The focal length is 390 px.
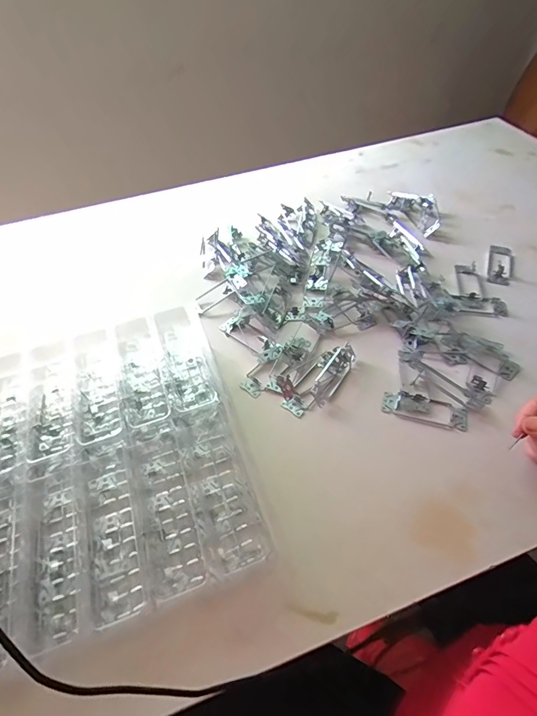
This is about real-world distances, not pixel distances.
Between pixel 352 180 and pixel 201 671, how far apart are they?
91.3cm

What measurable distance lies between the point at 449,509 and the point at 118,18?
138.8cm

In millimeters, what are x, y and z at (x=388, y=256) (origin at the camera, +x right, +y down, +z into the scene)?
(205, -174, 667)

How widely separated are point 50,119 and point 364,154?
102.2 centimetres

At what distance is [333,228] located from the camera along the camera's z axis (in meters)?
0.741

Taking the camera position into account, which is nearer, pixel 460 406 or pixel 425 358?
pixel 460 406

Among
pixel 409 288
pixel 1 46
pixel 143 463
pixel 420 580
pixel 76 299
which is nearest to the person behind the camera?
pixel 420 580

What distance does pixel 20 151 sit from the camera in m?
1.315

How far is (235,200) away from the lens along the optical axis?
31.29 inches

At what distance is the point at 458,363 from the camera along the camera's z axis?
0.550m

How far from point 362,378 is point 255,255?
0.305 m

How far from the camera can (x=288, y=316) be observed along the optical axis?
24.74 inches

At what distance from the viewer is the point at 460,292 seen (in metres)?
0.623

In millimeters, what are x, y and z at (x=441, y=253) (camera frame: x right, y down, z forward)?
(322, -195, 726)

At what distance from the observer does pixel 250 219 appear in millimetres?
780

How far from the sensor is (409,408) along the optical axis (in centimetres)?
50.8

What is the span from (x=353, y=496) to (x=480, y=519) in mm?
139

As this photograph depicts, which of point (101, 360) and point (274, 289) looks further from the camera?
point (274, 289)

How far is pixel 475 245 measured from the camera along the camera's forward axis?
0.705m

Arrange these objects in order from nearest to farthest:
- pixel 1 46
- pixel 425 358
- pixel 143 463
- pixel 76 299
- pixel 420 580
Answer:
pixel 420 580 → pixel 143 463 → pixel 425 358 → pixel 76 299 → pixel 1 46

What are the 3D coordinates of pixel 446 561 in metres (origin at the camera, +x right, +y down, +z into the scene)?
(0.187, 0.214, 0.408)

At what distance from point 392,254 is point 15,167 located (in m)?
1.365
